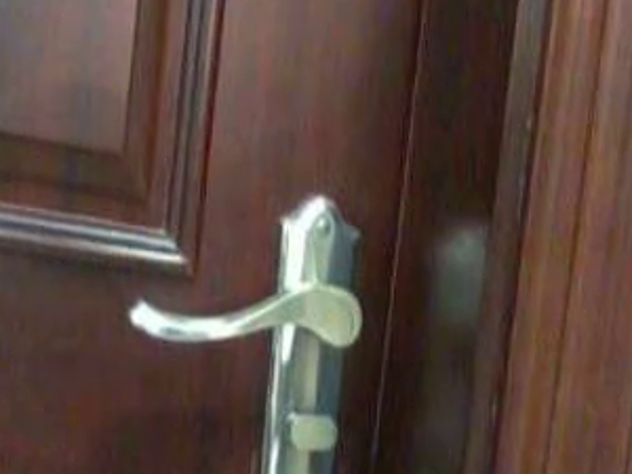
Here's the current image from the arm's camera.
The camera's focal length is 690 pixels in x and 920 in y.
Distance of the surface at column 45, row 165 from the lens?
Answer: Somewhere near 358 millimetres.
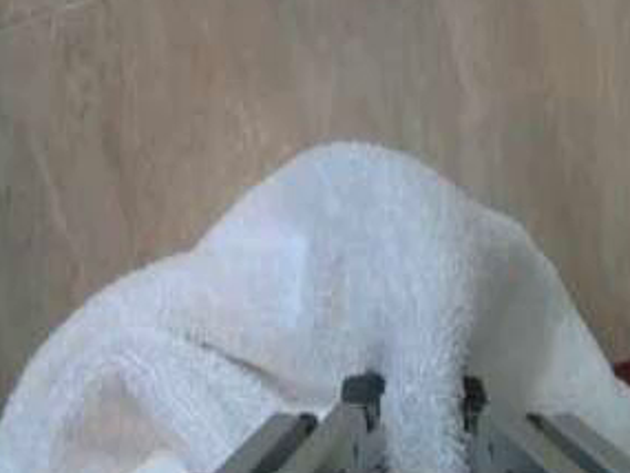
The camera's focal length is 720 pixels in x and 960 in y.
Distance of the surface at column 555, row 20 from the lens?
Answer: Somewhere near 334 millimetres.
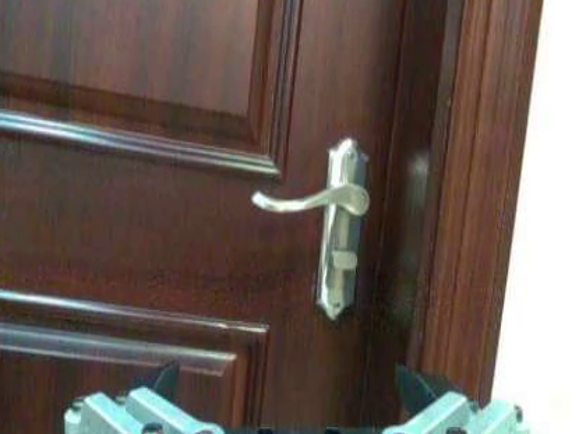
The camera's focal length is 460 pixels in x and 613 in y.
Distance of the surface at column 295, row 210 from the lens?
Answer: Somewhere near 449 millimetres.
